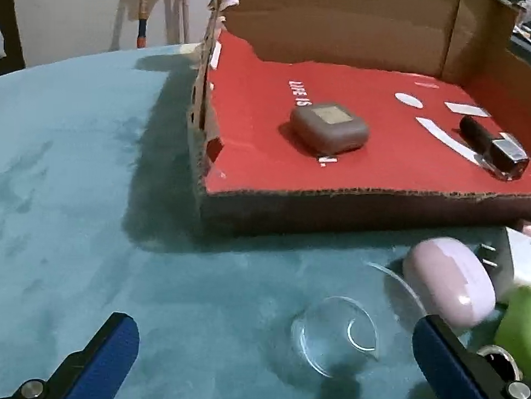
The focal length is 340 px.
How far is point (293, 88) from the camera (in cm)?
30.4
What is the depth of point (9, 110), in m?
0.268
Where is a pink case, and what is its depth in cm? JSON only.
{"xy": [450, 280], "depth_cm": 13.9}
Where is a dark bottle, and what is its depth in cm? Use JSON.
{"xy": [496, 146], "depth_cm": 23.6}
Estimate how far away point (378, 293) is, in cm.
15.8
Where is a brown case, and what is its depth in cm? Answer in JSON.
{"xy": [329, 127], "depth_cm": 22.0}
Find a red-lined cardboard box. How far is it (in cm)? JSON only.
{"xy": [387, 200], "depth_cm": 15.2}
